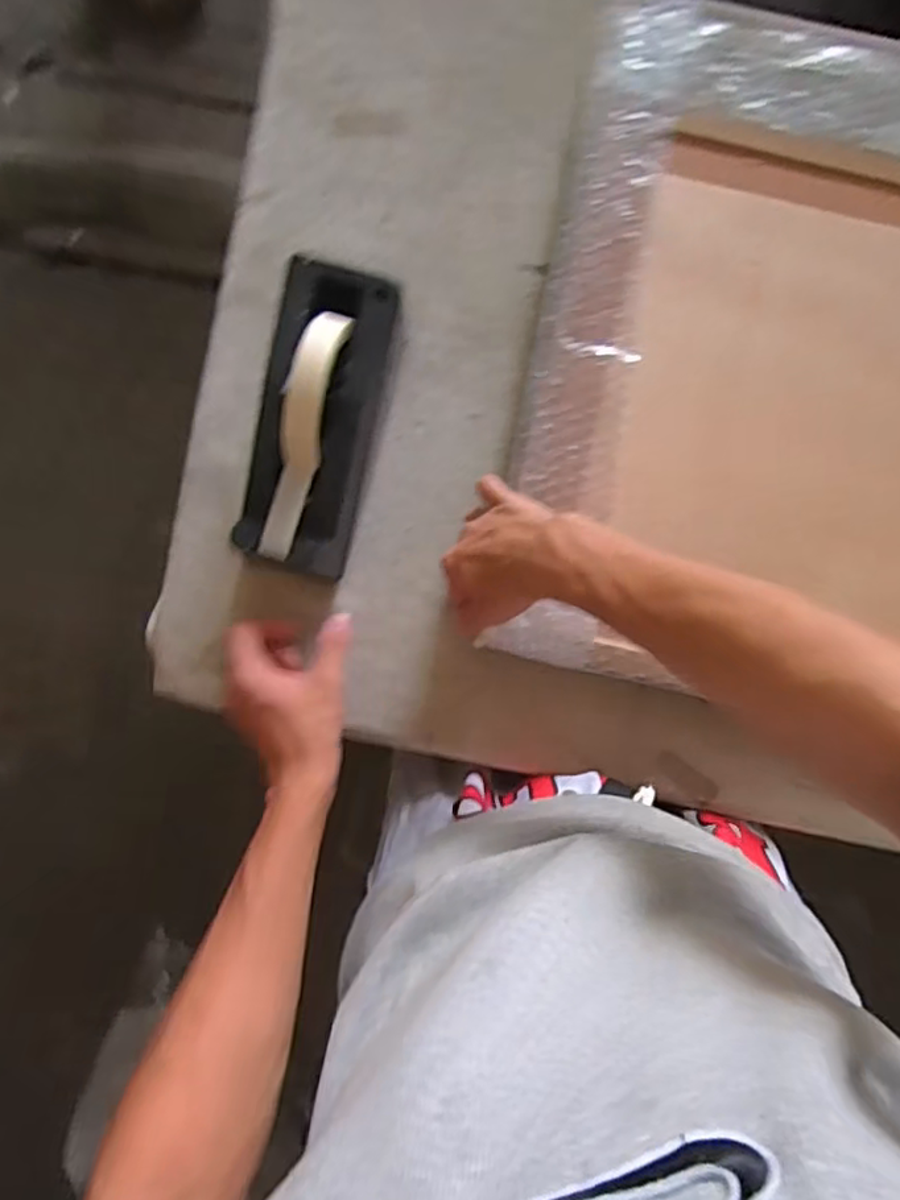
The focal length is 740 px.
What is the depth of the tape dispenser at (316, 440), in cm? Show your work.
Endpoints: (353, 268), (285, 570)
True span ≈ 21.3 cm
Span in pixels = √((353 - 285)² + (570 - 268)²) = 310 px
Depth = focal length × true span / span in pixels = 740 × 21.3 / 310 = 50.8 cm
